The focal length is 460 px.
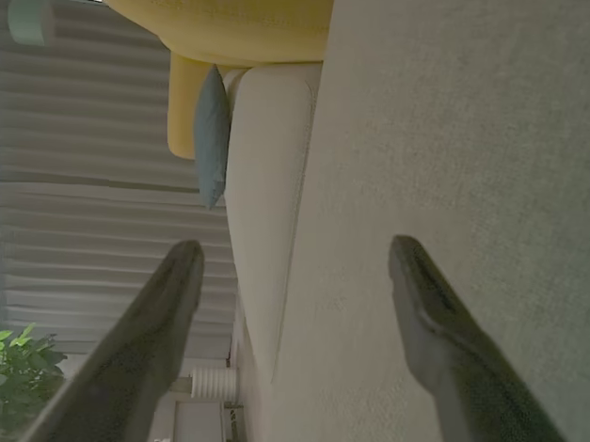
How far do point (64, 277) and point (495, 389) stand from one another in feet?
14.44

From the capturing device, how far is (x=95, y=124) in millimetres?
3633

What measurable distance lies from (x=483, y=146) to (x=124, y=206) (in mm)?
3967

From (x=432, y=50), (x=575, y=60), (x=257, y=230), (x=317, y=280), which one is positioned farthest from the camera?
(x=257, y=230)

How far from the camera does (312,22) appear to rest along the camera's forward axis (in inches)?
21.99

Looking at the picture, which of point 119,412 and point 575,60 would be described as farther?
point 575,60

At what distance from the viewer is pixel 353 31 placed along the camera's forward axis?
330 mm

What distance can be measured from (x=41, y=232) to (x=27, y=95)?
3.631 ft

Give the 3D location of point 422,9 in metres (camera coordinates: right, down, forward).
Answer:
(0.062, -0.104, 0.226)

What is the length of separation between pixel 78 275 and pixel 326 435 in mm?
4132

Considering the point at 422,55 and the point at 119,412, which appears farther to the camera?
the point at 422,55

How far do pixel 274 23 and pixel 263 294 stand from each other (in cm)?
42.9

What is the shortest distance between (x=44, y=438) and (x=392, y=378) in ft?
0.63

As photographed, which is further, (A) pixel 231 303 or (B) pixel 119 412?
(A) pixel 231 303

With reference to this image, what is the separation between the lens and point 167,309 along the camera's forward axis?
85 millimetres

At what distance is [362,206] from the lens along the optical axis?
276 millimetres

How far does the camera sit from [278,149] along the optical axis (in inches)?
28.60

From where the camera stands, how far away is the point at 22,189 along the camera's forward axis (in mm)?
3669

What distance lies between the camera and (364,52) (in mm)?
297

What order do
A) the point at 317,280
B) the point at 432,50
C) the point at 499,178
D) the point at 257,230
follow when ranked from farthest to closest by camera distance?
the point at 257,230 → the point at 317,280 → the point at 432,50 → the point at 499,178

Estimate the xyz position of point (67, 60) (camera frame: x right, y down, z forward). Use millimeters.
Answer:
(-1723, -1215, 3457)

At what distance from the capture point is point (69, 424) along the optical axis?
64 millimetres

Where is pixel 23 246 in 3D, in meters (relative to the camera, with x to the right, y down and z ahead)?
(-2.261, 0.216, 3.810)
